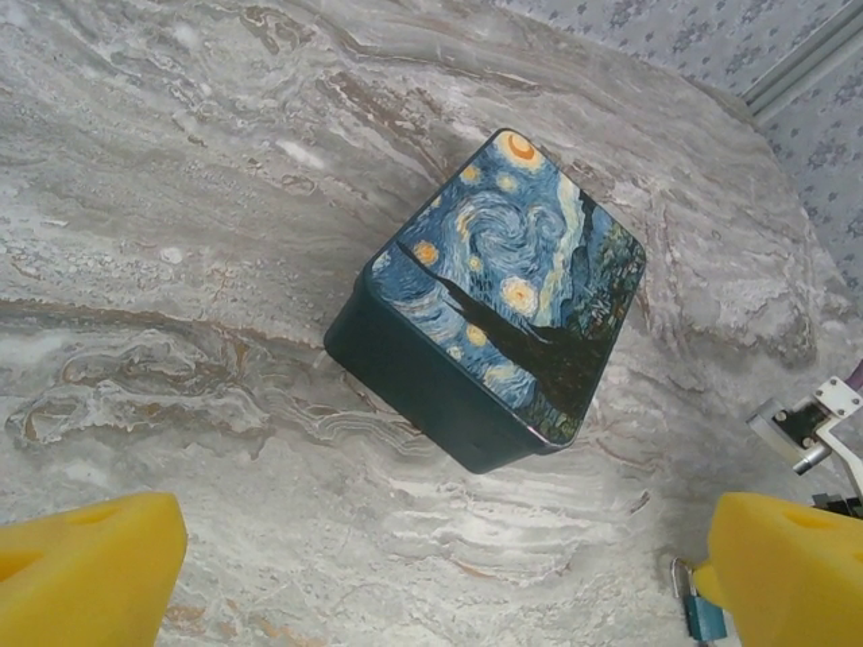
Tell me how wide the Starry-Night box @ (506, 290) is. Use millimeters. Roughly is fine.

128

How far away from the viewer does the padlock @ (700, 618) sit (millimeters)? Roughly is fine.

317

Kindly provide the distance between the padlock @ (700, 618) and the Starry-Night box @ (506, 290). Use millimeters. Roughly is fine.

235

